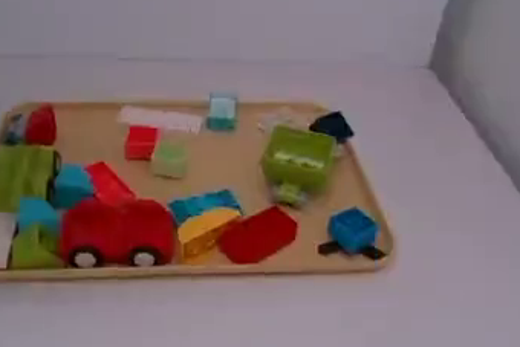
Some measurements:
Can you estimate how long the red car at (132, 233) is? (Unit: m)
It measures roughly 0.092 metres.

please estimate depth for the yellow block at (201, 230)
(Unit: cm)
Looks like 50.4 centimetres.

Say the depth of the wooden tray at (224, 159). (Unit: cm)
Around 63.5 centimetres.

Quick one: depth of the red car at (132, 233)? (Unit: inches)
19.6 inches.

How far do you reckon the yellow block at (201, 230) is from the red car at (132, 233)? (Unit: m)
0.057 metres

